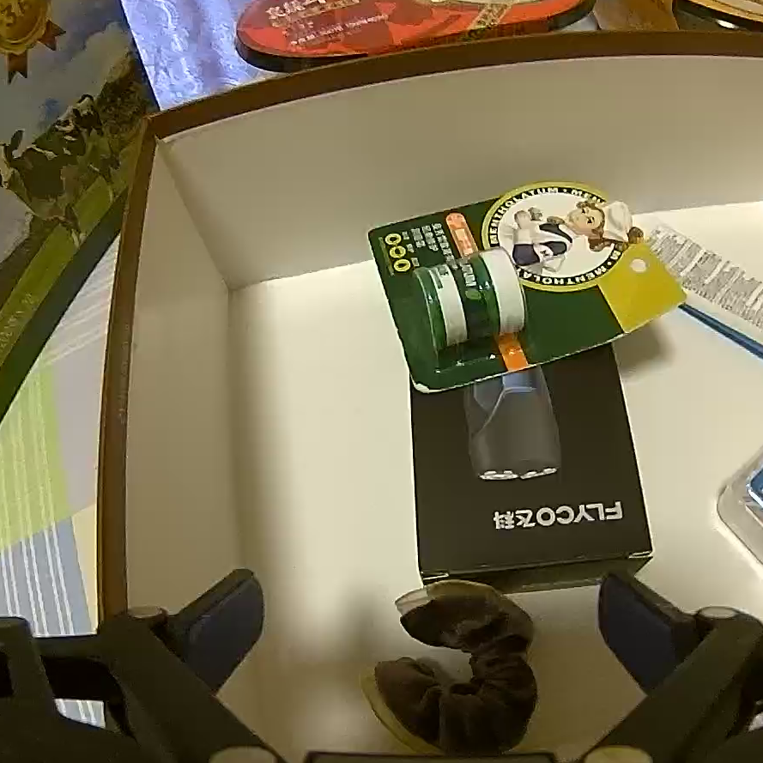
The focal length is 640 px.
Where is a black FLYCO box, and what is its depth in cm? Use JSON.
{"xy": [529, 471], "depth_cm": 22.0}
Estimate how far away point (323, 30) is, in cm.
28.9
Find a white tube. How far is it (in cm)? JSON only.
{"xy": [743, 293], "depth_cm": 28.2}
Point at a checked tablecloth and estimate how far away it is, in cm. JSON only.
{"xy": [16, 480], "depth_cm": 28.3}
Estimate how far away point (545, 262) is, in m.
0.259
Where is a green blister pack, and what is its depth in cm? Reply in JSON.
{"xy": [513, 281], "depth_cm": 22.0}
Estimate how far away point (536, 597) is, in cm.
24.3
